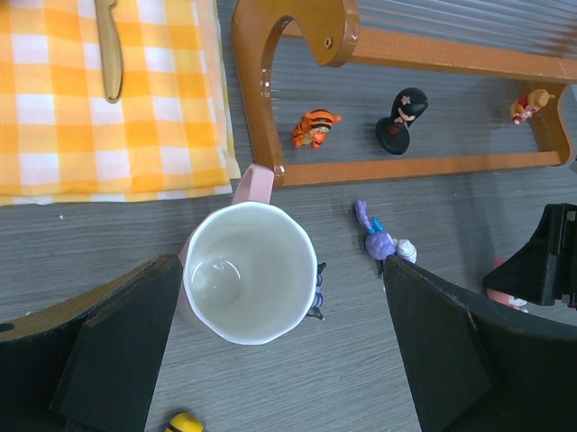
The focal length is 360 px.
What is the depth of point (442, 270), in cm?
41.1
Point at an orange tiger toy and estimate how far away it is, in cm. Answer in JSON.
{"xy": [315, 123], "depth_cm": 30.9}
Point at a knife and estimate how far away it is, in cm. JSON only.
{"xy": [111, 53], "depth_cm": 30.8}
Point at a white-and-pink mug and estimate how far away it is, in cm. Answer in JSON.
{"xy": [249, 258], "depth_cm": 28.7}
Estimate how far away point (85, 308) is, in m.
0.084
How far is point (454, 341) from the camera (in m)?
0.088
